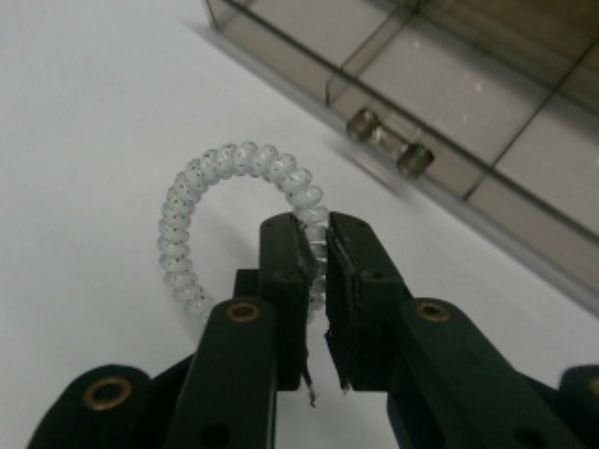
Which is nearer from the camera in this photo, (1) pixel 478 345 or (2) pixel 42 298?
(1) pixel 478 345

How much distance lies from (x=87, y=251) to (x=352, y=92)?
130mm

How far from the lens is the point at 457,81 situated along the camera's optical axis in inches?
7.45

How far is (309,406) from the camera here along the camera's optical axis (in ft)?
0.485

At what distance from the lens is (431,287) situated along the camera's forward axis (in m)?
0.160

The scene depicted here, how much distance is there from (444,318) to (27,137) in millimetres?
209

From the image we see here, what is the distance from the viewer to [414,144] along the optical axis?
0.157m

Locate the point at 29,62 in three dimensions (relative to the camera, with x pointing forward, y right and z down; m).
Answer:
(0.207, -0.144, -0.086)

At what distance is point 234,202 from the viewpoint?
0.577 ft

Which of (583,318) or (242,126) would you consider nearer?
(583,318)

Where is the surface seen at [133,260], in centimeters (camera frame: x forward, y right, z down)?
(16.9, -7.0, 1.6)

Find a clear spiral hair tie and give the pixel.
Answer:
(203, 201)

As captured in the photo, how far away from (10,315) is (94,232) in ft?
0.158

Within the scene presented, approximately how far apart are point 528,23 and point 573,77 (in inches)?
1.38

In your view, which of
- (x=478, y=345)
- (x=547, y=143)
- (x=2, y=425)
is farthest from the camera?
(x=547, y=143)

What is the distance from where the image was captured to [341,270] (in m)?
0.086

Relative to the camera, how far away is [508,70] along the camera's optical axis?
0.190m

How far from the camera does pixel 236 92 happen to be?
194 millimetres
